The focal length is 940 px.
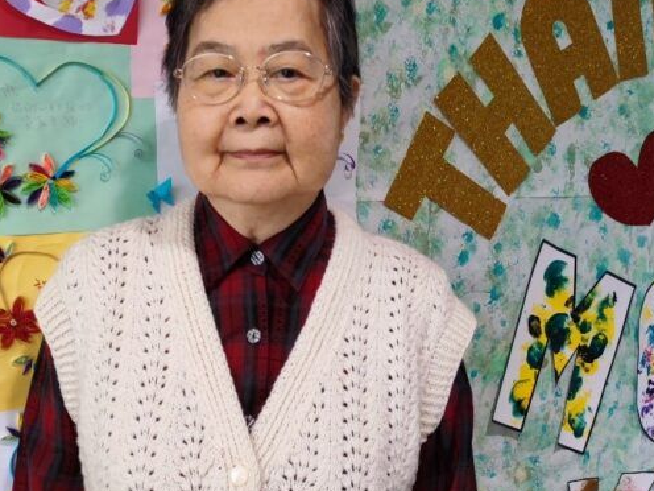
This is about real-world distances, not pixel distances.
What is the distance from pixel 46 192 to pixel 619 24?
2.89ft

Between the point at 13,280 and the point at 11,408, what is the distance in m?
0.15

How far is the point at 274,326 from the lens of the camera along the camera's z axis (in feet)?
3.07

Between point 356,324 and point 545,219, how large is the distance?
0.58 meters

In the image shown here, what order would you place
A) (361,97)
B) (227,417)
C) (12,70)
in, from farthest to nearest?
(361,97) > (12,70) > (227,417)

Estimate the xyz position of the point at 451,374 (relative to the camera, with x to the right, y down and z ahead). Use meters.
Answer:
(0.13, 0.13, 0.97)

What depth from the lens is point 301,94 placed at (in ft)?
2.90

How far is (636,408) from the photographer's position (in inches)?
59.8

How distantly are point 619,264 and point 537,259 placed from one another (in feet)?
0.51

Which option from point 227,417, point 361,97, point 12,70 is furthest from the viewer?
point 361,97

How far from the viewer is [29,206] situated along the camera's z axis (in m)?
1.08

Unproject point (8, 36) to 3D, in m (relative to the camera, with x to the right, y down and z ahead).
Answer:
(-0.36, -0.23, 1.06)

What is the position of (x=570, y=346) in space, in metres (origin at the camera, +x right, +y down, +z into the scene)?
(0.37, 0.16, 1.45)

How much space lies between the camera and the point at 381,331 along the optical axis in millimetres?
937

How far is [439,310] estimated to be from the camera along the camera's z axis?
38.6 inches

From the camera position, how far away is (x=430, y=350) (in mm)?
966

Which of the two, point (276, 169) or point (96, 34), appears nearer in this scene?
point (276, 169)

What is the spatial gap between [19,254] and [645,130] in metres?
0.96

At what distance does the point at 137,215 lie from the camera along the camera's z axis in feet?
3.76

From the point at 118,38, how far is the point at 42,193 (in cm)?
20

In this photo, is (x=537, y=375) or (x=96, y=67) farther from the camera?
(x=537, y=375)

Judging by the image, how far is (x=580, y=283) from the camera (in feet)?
4.77

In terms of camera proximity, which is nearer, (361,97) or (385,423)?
(385,423)
